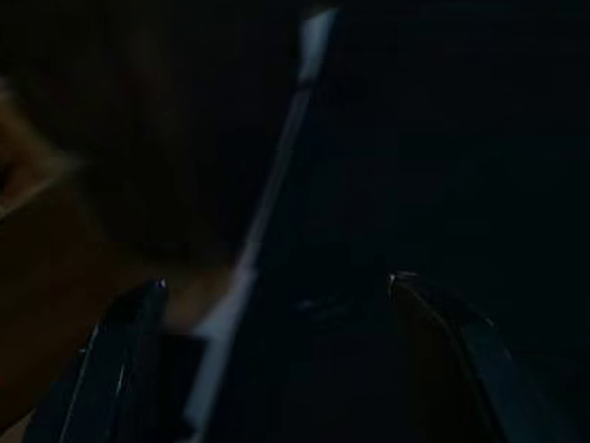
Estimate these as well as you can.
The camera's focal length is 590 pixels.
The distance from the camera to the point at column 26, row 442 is 3.3in.
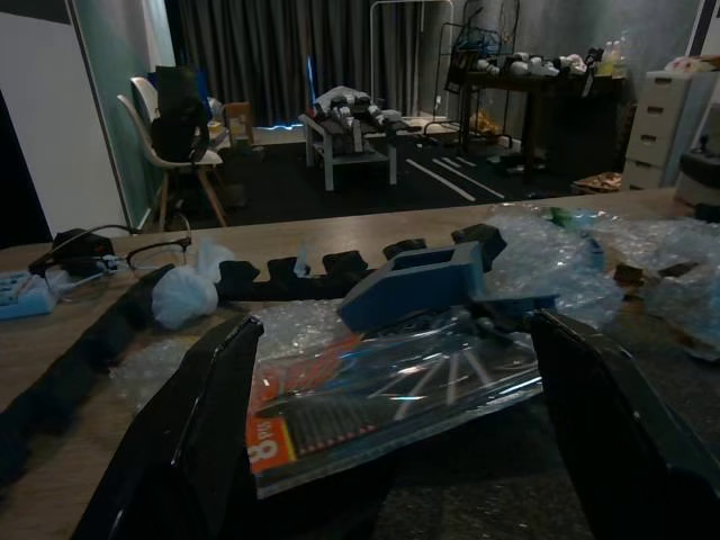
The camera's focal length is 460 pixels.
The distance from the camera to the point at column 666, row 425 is 2.6in.
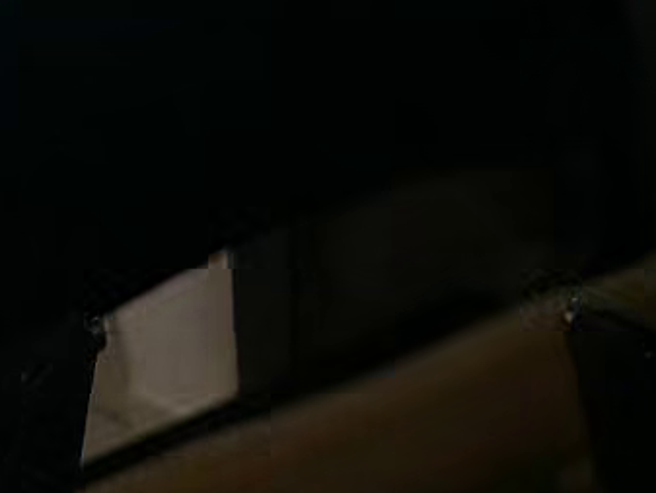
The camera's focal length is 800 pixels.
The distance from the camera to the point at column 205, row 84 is 14.4in.
